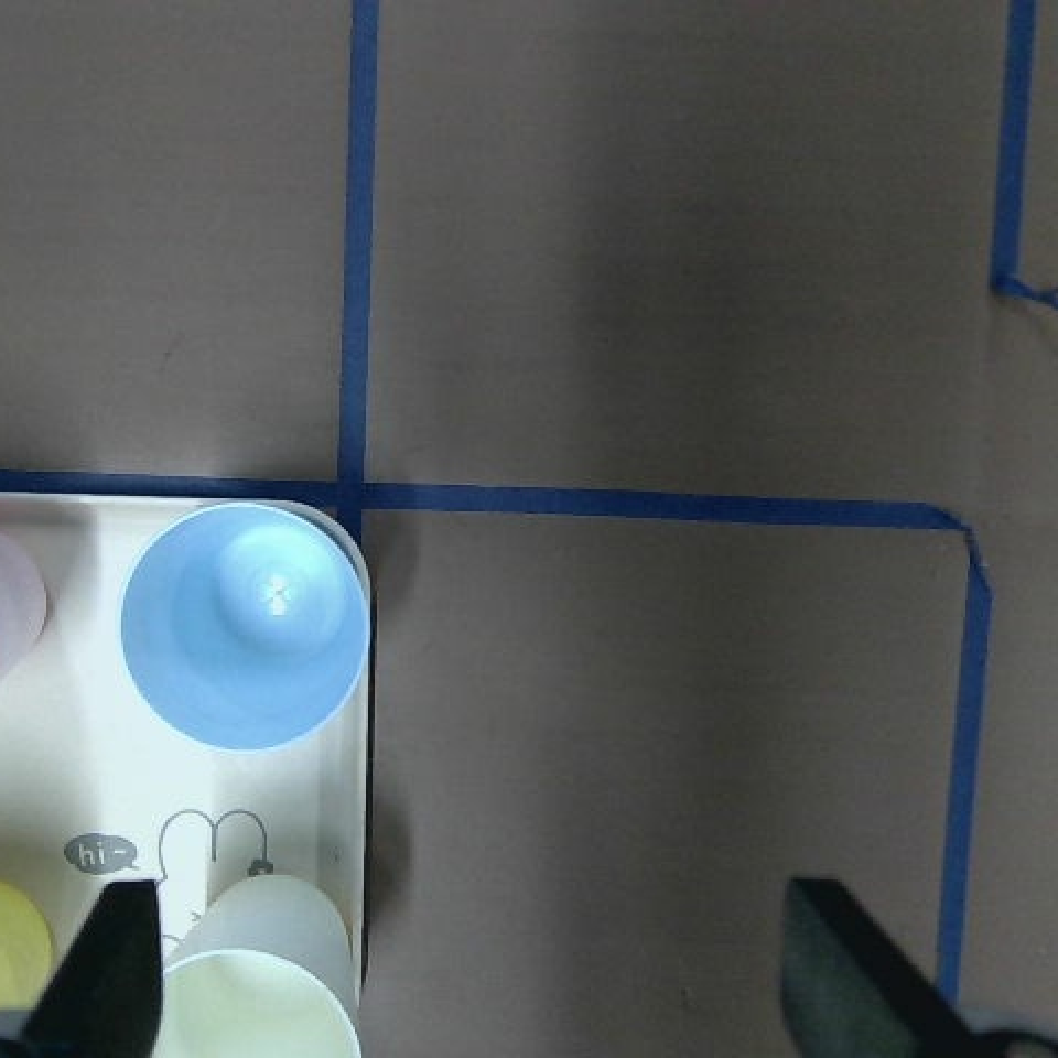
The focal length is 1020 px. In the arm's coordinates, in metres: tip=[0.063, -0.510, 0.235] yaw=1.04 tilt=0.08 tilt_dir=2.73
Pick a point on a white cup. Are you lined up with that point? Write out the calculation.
White cup: at (261, 981)
Going straight down, the gripper lands at: (445, 660)
Offset right in the picture ≈ -0.074 m
Offset up in the picture ≈ -0.127 m
Picture right, in the arm's axes = (cos(yaw), sin(yaw)) = (cos(1.04), sin(1.04)) = (0.506, 0.862)
Picture up, in the arm's axes = (-sin(yaw), cos(yaw)) = (-0.862, 0.506)
Move = offset right × picture right + offset up × picture up = -0.074 × (0.506, 0.862) + (-0.127) × (-0.862, 0.506) = (0.072, -0.128) m
Target = tip + move = (0.063, -0.510) + (0.072, -0.128) = (0.135, -0.638) m
Length of the move = √(0.072² + (-0.128)²) = 0.147 m
Lined up (within 0.02 m)? 0.147 ≥ 0.02, so no
